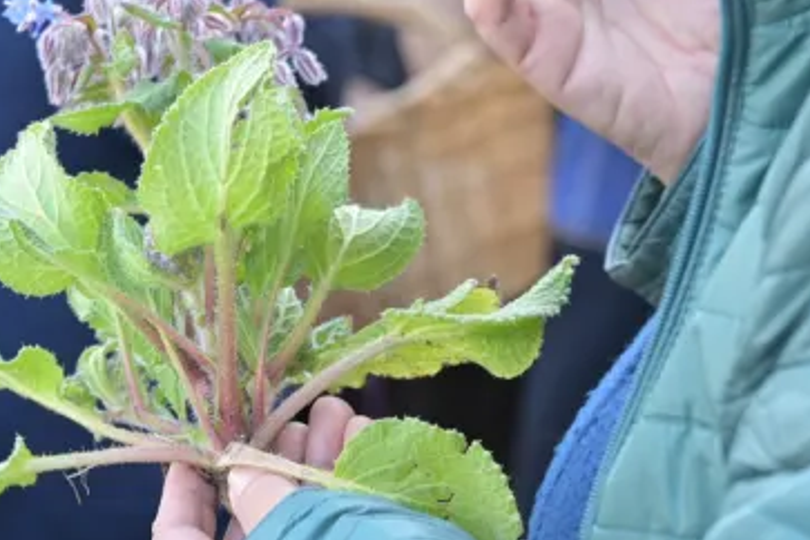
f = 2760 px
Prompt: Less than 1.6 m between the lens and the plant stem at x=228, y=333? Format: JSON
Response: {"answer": true}

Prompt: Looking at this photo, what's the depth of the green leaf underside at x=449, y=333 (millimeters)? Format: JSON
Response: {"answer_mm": 1103}

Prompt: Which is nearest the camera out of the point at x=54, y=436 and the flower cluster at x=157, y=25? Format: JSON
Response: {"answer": "flower cluster at x=157, y=25"}

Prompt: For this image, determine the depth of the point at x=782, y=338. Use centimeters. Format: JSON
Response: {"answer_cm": 96.0}

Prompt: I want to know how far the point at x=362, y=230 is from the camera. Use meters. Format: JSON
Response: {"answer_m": 1.118}

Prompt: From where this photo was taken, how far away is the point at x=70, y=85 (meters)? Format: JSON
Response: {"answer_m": 1.153}

